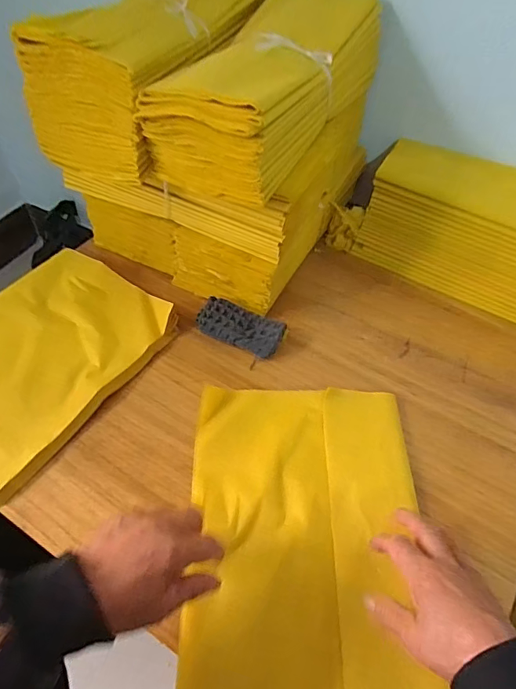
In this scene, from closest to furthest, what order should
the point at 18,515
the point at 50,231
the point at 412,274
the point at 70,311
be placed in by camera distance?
1. the point at 18,515
2. the point at 70,311
3. the point at 412,274
4. the point at 50,231

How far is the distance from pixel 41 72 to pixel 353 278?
443mm

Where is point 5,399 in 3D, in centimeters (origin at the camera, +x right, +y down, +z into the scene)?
(-27.8, 6.1, 50.3)

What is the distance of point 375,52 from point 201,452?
1.748ft

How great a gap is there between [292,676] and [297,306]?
41.8 centimetres

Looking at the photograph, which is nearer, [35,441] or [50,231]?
[35,441]

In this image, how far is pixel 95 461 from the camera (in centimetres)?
47.8

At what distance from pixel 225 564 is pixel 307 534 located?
8.3 centimetres

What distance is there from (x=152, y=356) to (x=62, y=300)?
14.8 centimetres

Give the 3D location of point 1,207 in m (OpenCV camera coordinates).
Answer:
(-0.650, -0.346, 1.187)

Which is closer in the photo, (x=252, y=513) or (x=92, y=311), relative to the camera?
(x=252, y=513)

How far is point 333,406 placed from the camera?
1.685 feet

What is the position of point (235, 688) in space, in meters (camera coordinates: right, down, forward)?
(-0.018, 0.279, 0.360)

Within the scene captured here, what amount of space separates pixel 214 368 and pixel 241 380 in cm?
3.7

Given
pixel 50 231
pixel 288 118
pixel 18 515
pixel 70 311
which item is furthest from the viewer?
pixel 50 231

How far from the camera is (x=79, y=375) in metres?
0.53

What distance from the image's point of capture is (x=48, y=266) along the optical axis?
0.63 meters

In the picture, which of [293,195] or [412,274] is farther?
[412,274]

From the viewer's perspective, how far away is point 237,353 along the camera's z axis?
57.3 cm

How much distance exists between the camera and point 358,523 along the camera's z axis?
1.445ft

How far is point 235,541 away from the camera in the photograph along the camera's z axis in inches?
16.53

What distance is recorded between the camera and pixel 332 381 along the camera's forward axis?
55.6 cm

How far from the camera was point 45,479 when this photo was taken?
1.508 ft
